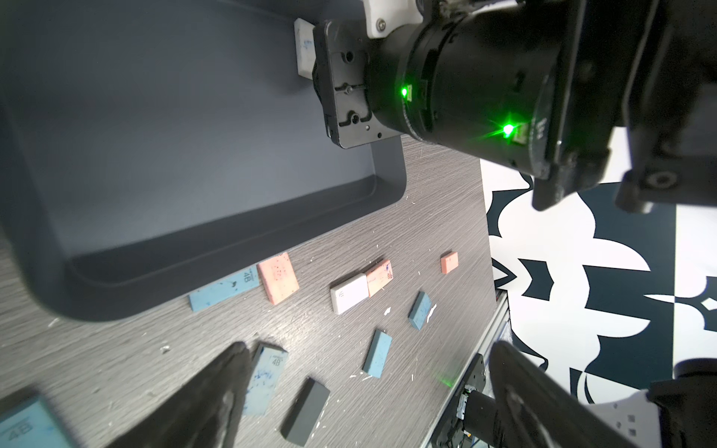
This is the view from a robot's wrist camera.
**If this image loads line by line from the bottom up, which of the blue eraser at (374, 363) or the white eraser at (349, 293) appears on screen first?**
the blue eraser

**After a quarter turn clockwise of the image, which of the blue eraser at (374, 363) or the white eraser at (349, 293) lies closer to the right edge?**
the white eraser

